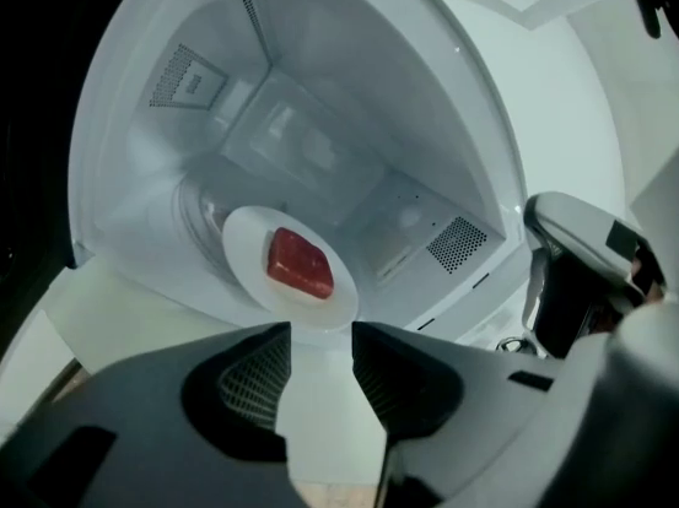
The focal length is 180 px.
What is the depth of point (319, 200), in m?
0.357
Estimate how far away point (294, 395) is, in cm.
13.3
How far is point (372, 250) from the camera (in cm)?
27.1
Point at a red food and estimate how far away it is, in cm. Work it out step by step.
Location: (298, 265)
Opposite edges: (270, 249), (332, 276)
Apparent size = √((332 - 270)² + (276 - 249)²) = 68 px
Actual size ≈ 6.1 cm
Distance = focal length · actual size / apparent size = 180 · 6.1 / 68 = 16.1 cm
